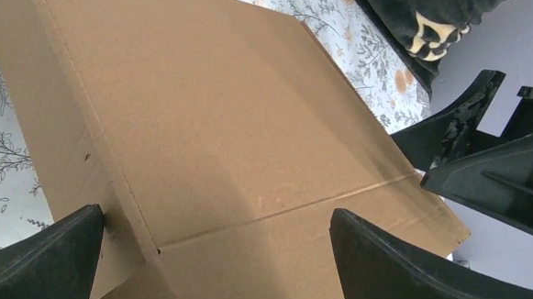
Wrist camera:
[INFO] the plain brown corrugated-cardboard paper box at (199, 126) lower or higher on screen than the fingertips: Higher.
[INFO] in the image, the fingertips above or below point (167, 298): Above.
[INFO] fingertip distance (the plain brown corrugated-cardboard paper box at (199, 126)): 4.8 centimeters.
